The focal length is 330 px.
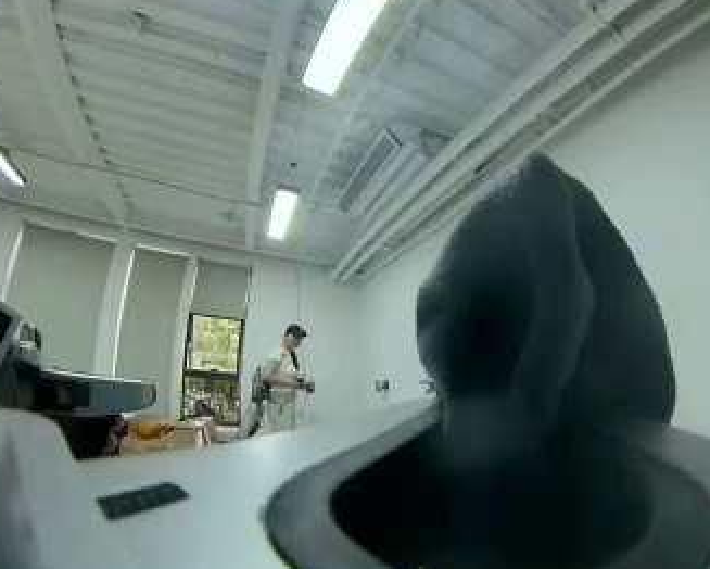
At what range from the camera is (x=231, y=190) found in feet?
11.539

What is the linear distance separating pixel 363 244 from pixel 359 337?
5.645ft

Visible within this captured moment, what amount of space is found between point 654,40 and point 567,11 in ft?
1.628

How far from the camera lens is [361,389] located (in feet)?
14.939

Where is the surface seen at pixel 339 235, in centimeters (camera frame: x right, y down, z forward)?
(-20.6, -62.1, 438.8)

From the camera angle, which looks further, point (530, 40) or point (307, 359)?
point (307, 359)

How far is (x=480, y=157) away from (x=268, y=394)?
2.768m

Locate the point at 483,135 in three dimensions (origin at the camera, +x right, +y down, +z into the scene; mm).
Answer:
(738, -926, 1795)

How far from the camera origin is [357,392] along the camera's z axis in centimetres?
459.8

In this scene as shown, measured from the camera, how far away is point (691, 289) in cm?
81.1

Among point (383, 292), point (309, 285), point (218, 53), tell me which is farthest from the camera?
point (309, 285)

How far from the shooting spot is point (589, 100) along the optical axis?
1199 millimetres

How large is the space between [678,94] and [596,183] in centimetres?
61.8

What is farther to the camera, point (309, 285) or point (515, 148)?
point (309, 285)

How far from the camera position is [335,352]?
184.82 inches

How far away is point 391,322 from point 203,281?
2.624 meters

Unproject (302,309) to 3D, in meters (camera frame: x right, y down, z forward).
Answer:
(-0.706, 0.337, 4.761)

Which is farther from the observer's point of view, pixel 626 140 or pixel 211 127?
pixel 211 127

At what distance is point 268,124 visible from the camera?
216.6cm

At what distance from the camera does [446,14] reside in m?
1.331

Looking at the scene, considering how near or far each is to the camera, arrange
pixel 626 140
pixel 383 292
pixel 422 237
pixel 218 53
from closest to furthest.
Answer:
pixel 626 140 < pixel 218 53 < pixel 422 237 < pixel 383 292

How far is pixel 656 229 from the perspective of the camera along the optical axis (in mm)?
968

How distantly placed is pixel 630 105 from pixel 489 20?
0.887 m
